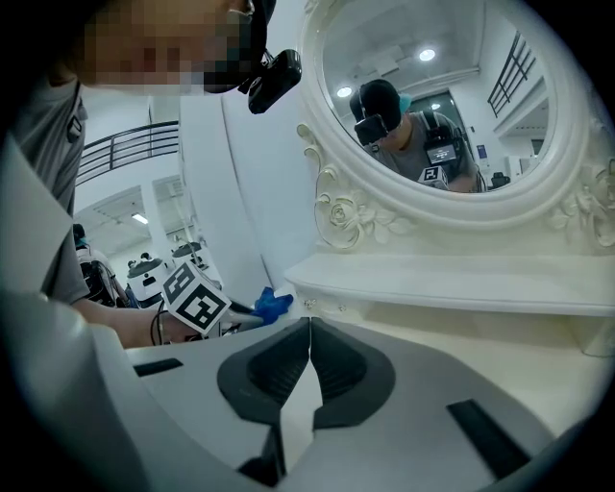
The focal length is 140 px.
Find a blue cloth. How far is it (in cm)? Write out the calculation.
Position in the image: (270, 307)
Edges: (257, 300), (283, 313)
Size in the image = sqrt((283 - 257)^2 + (313 - 300)^2) = 29 px
True size ≈ 6.7 cm
Depth = focal length * true size / size in the image = 140 * 6.7 / 29 = 32.3 cm
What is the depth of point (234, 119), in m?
0.547
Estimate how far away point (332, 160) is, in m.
0.269
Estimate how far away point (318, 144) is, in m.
0.274
